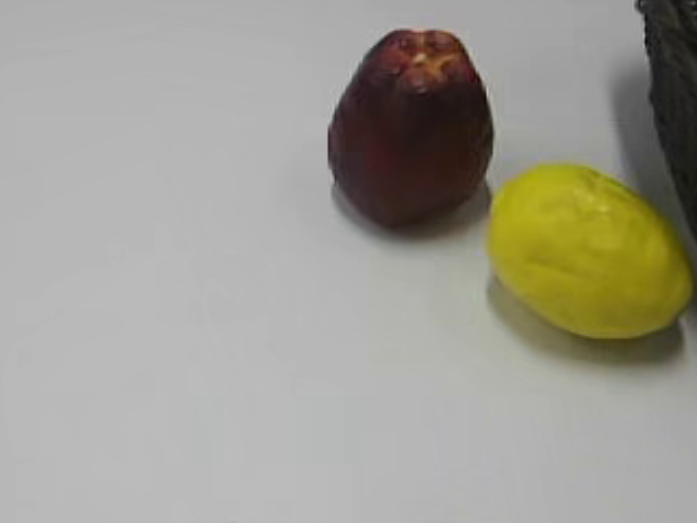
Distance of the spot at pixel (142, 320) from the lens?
The camera is separated from the spot at pixel (142, 320) by 42.8 centimetres.
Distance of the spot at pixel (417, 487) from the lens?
The camera is separated from the spot at pixel (417, 487) by 37.6 centimetres.
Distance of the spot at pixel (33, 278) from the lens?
The camera is separated from the spot at pixel (33, 278) by 44.4 centimetres.
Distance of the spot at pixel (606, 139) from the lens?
The camera is separated from the spot at pixel (606, 139) by 51.1 centimetres.
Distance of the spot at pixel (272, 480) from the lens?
The camera is separated from the spot at pixel (272, 480) by 37.7 centimetres.
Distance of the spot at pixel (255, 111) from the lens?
The camera is separated from the spot at pixel (255, 111) by 52.1 centimetres.
